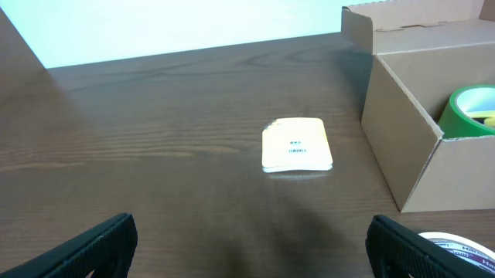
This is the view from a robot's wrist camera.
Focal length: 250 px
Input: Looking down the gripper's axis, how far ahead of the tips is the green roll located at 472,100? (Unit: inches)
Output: 8.0 in
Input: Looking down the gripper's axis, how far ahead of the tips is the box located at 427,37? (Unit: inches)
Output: 10.3 in
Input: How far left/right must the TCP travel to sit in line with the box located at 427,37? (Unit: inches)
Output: Right 8.6 in
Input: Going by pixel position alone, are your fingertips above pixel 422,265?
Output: Yes
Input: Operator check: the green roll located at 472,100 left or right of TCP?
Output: Right
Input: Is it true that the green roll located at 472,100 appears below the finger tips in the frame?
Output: No
